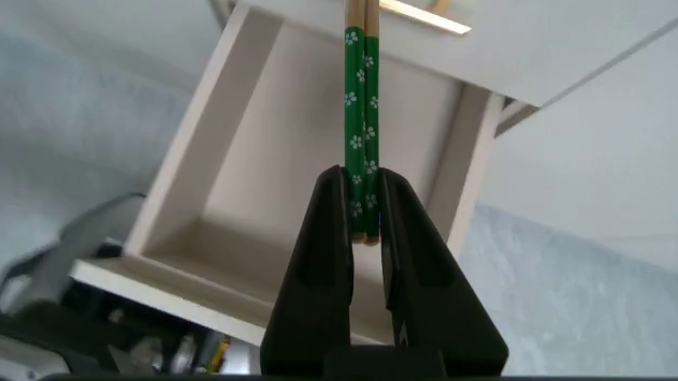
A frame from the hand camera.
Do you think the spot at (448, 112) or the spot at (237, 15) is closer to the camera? the spot at (237, 15)
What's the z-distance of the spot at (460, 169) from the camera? around 44.1 centimetres
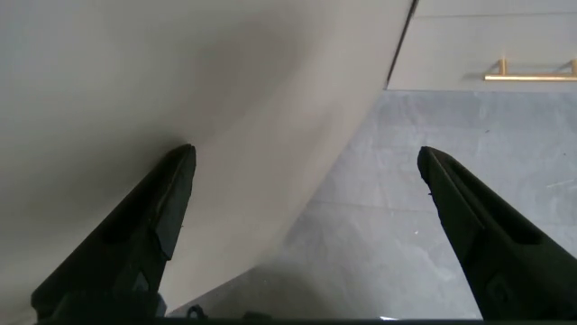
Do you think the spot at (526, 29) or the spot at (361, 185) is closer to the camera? the spot at (526, 29)
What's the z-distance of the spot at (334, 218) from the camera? around 62.6 centimetres
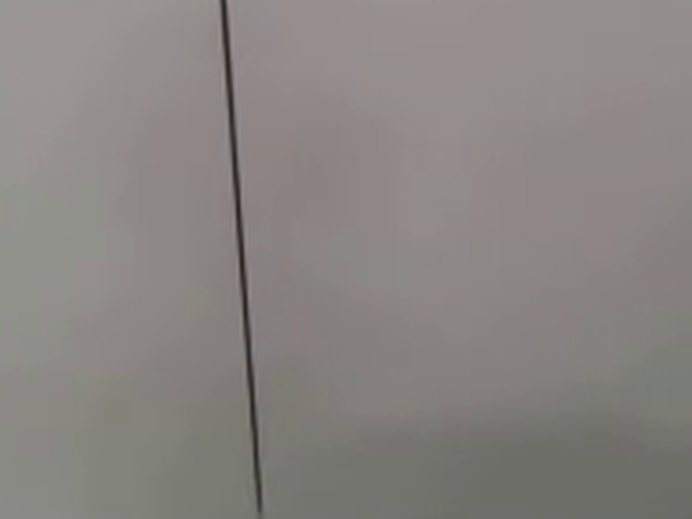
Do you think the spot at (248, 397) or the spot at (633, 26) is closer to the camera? the spot at (633, 26)
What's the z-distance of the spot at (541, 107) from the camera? around 55.9 centimetres
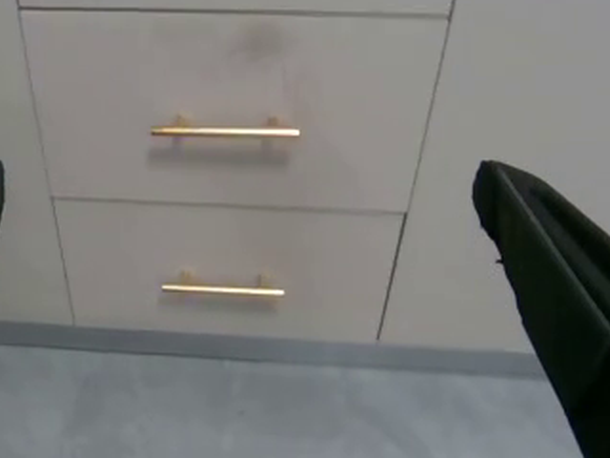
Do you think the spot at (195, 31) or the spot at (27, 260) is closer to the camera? the spot at (195, 31)
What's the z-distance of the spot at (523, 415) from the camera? around 83.1 centimetres
